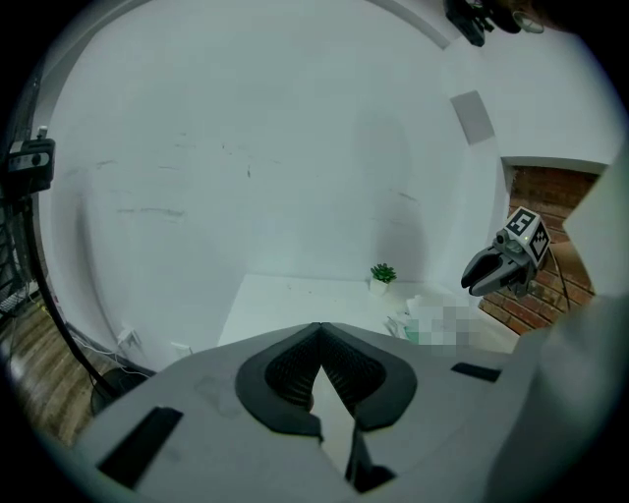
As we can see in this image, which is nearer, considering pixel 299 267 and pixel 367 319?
pixel 367 319

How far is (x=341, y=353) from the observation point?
0.073 meters

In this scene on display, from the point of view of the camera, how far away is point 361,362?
6.0 cm

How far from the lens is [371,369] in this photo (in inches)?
2.16

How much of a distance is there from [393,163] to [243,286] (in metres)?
0.527

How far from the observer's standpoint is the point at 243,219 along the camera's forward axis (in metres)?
0.330

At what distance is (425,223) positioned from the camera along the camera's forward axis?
18.24 inches

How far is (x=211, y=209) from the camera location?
11.98 inches

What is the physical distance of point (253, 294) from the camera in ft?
0.957

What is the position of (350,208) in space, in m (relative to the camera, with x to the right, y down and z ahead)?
(0.092, -0.118, 0.386)

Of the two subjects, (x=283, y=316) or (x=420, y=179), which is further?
(x=420, y=179)

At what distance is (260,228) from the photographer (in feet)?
1.136

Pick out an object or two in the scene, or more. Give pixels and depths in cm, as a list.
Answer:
- pack [412, 315]: 25.4 cm

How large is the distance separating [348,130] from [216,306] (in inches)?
23.85

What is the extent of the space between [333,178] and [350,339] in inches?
14.41

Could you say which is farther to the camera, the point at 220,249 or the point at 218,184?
the point at 220,249

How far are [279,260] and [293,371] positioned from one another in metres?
0.329

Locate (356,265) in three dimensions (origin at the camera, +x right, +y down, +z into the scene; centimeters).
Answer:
(12.2, 4.0, 44.0)
